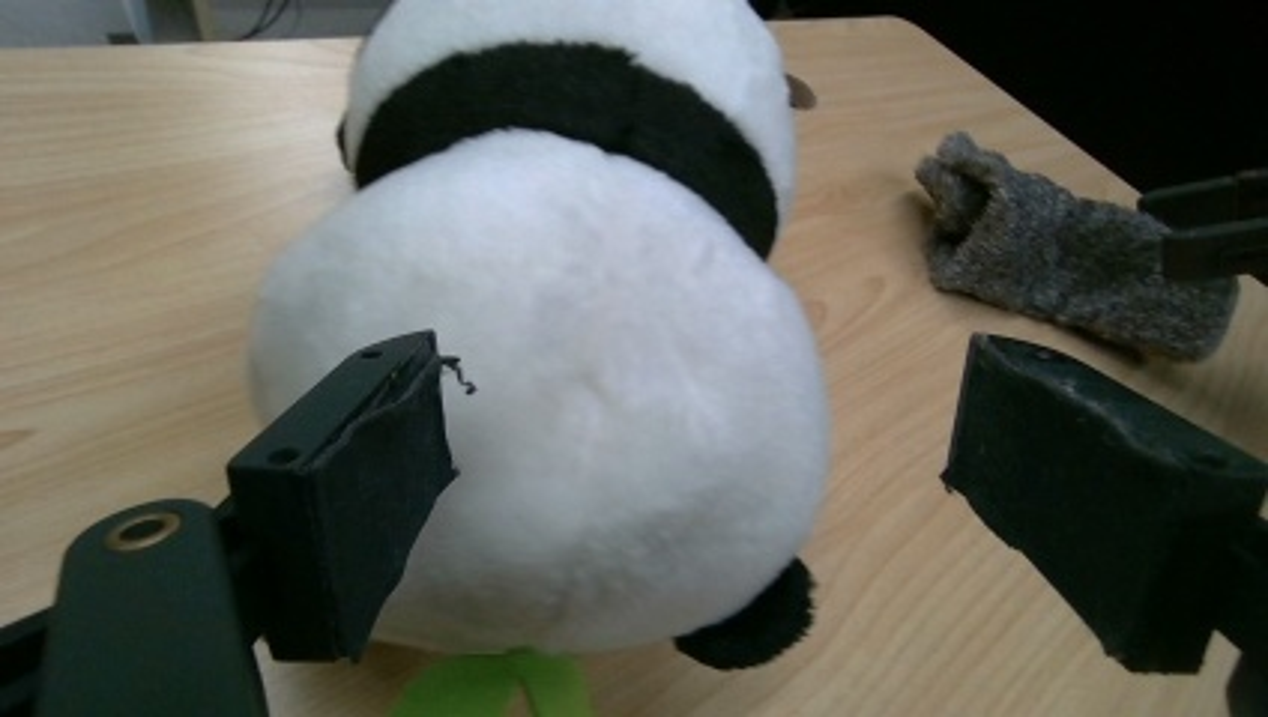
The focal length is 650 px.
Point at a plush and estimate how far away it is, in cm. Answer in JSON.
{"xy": [599, 515], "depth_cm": 11.4}
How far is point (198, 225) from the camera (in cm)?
24.1
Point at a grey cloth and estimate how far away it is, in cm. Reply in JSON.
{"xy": [1051, 252], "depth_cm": 33.2}
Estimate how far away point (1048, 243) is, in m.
0.328
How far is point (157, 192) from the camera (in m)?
0.244
